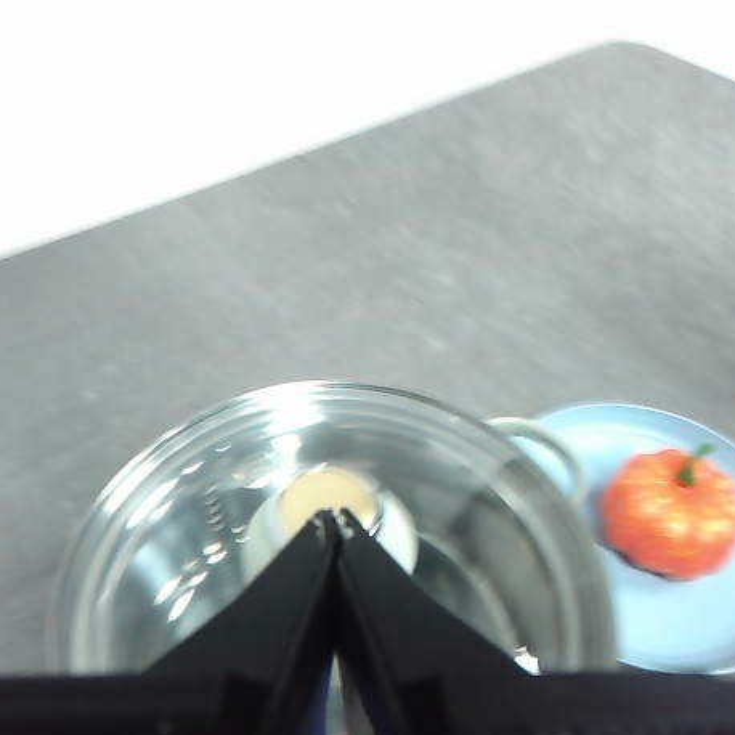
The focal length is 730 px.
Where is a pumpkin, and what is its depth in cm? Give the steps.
Pixel: (674, 511)
Opposite edges: (640, 567), (709, 459)
Size in the image = sqrt((709 - 640)^2 + (567 - 459)^2) = 128 px
Real size: about 8.1 cm
Depth = focal length * real size / size in the image = 730 * 8.1 / 128 = 46.2 cm
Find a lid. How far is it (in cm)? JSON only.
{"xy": [211, 514], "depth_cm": 39.4}
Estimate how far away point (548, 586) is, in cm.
34.2
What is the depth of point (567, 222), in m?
0.73
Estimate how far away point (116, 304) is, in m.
0.67
